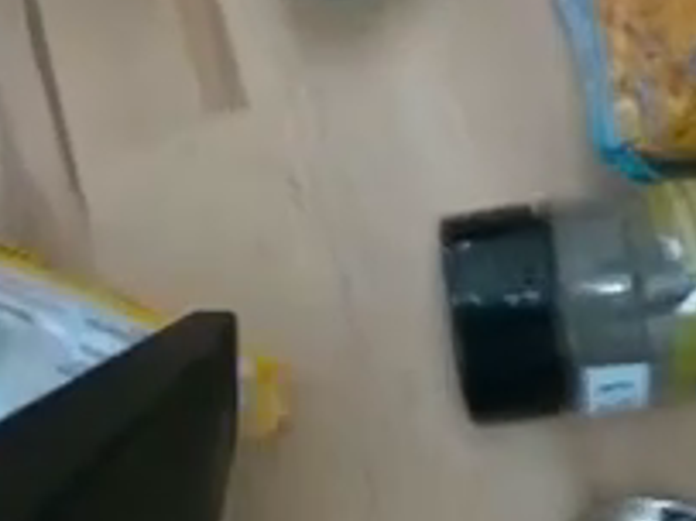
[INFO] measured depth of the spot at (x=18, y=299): 23 centimeters
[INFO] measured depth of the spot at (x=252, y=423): 24 centimeters
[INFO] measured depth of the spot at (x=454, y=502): 25 centimeters
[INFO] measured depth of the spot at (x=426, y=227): 26 centimeters
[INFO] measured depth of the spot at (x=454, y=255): 22 centimeters
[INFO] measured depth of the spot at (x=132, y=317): 23 centimeters
